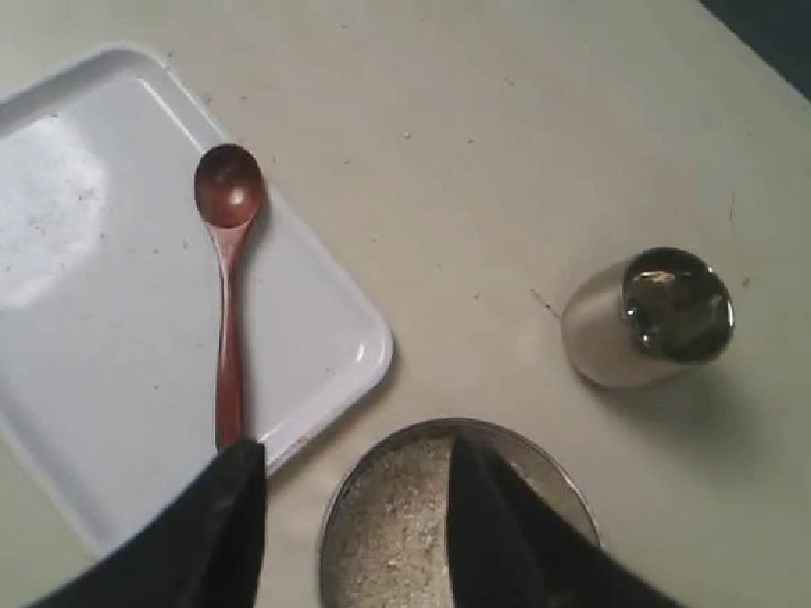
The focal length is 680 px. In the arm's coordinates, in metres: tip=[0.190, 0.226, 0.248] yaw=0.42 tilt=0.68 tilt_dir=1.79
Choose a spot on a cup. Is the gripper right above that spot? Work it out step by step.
Cup: at (651, 317)
Where the gripper would land: (275, 508)
Gap right in the picture ≈ 0.202 m
Gap up in the picture ≈ 0.106 m
Picture right, in the arm's axes = (cos(yaw), sin(yaw)) = (cos(0.42), sin(0.42)) = (0.913, 0.408)
Picture up, in the arm's axes = (-sin(yaw), cos(yaw)) = (-0.408, 0.913)
Move = gap right × picture right + gap up × picture up = 0.202 × (0.913, 0.408) + 0.106 × (-0.408, 0.913) = (0.141, 0.179) m
New position = tip + move = (0.190, 0.226) + (0.141, 0.179) = (0.331, 0.405) m
Distance to move = √(0.141² + 0.179²) = 0.228 m
Lined up (within 0.02 m)? 0.228 ≥ 0.02, so no
